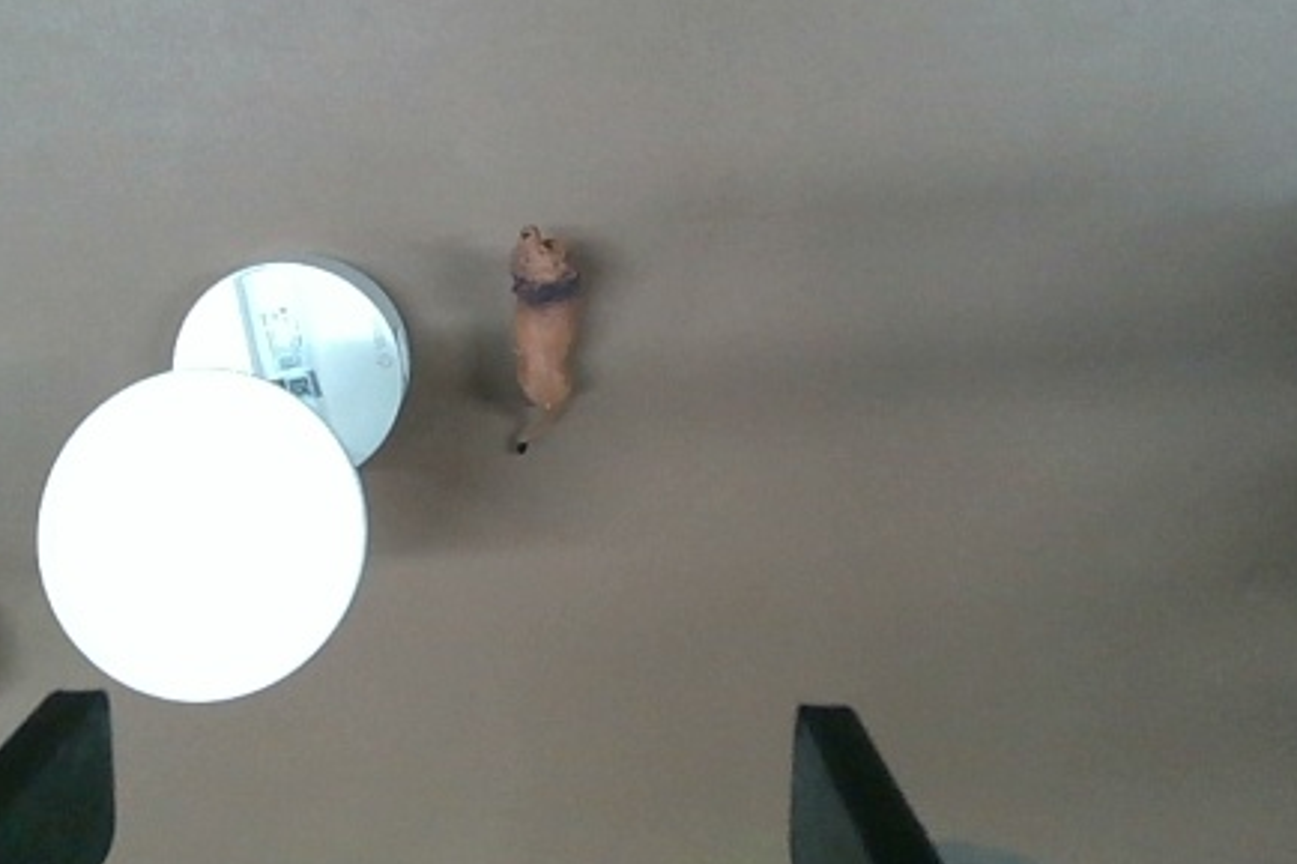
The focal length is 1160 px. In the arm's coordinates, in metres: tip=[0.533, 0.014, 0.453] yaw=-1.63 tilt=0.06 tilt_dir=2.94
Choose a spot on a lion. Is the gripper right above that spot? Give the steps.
Lion: at (542, 336)
Spot straight below the gripper: (514, 327)
Error right in the image ≈ 0.015 m
Error up in the image ≈ 0.004 m
Image right, in the arm's axes = (cos(yaw), sin(yaw)) = (cos(-1.63), sin(-1.63)) = (-0.059, -0.998)
Image up, in the arm's axes = (-sin(yaw), cos(yaw)) = (0.998, -0.059)
Move = error right × image right + error up × image up = 0.015 × (-0.059, -0.998) + 0.004 × (0.998, -0.059) = (0.003, -0.015) m
New position = tip + move = (0.533, 0.014) + (0.003, -0.015) = (0.536, -0.001) m
Distance to move = √(0.003² + (-0.015)²) = 0.015 m
Lined up (within 0.02 m)? 0.015 < 0.02, so yes
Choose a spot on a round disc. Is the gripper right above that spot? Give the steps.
Round disc: at (204, 533)
Spot straight below the gripper: (514, 327)
Error right in the image ≈ -0.108 m
Error up in the image ≈ -0.041 m
Image right, in the arm's axes = (cos(yaw), sin(yaw)) = (cos(-1.63), sin(-1.63)) = (-0.059, -0.998)
Image up, in the arm's axes = (-sin(yaw), cos(yaw)) = (0.998, -0.059)
Move = error right × image right + error up × image up = -0.108 × (-0.059, -0.998) + (-0.041) × (0.998, -0.059) = (-0.035, 0.110) m
New position = tip + move = (0.533, 0.014) + (-0.035, 0.110) = (0.498, 0.124) m
Distance to move = √((-0.035)² + 0.110²) = 0.115 m
Lined up (within 0.02 m)? 0.115 ≥ 0.02, so no
